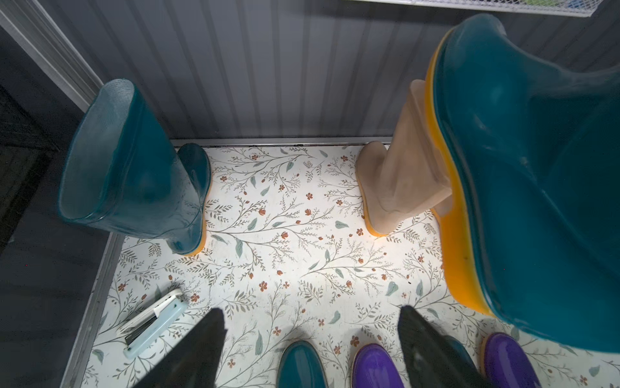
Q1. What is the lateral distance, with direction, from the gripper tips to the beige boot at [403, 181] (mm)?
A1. Right 148 mm.

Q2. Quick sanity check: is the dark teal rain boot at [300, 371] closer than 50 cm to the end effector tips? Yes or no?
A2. Yes.

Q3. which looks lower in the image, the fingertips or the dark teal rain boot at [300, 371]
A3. The dark teal rain boot at [300, 371].

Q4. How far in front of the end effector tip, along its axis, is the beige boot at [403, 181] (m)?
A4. 0.249 m.

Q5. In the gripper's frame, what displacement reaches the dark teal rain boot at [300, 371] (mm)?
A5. Left 15 mm; down 297 mm; forward 123 mm.

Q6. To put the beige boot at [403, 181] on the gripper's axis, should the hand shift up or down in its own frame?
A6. Down.

